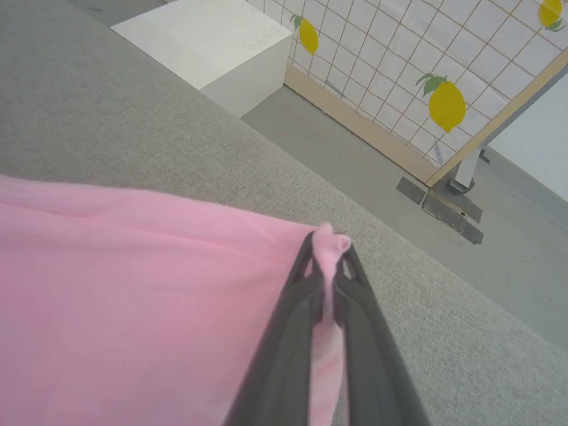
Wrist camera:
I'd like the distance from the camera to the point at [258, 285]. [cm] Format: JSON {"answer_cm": 14.8}
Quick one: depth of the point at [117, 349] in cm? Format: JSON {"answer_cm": 13.3}
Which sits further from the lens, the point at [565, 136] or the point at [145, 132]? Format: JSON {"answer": "point at [565, 136]"}
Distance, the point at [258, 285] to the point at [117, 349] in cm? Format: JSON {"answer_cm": 6.5}
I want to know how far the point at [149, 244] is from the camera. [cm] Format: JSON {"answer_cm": 15.3}
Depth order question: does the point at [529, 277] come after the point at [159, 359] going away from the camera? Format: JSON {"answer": true}
